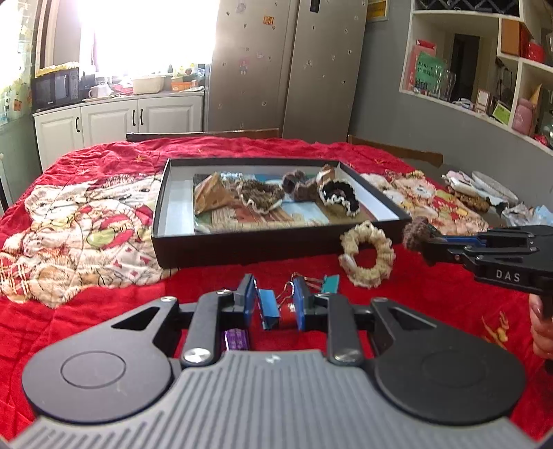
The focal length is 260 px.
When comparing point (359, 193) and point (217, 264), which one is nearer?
point (217, 264)

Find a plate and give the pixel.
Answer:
(499, 185)

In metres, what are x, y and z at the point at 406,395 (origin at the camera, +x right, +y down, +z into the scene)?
(0.030, 0.040, 0.042)

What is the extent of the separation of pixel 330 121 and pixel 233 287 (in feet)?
5.028

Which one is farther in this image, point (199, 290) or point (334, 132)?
point (334, 132)

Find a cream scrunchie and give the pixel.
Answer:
(367,255)

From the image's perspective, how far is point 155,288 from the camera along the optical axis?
222 mm

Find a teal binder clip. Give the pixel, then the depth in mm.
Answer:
(330, 283), 251 mm

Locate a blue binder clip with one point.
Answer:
(269, 308)

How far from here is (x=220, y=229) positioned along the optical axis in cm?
30.5

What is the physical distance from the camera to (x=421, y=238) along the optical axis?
218mm

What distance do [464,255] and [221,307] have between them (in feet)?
0.645

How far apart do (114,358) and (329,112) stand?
1.672 m

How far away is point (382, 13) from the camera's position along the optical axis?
1.141 metres

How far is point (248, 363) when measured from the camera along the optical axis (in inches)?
2.25

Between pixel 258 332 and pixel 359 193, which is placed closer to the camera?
pixel 258 332

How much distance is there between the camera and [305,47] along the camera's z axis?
1244mm

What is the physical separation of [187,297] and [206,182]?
161 mm

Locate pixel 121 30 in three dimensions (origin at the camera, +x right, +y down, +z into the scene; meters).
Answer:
(-1.266, -1.578, 1.415)

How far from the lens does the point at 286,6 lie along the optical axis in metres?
1.072

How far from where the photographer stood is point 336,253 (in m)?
0.301

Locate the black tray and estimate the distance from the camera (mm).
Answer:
(242, 247), 256 mm
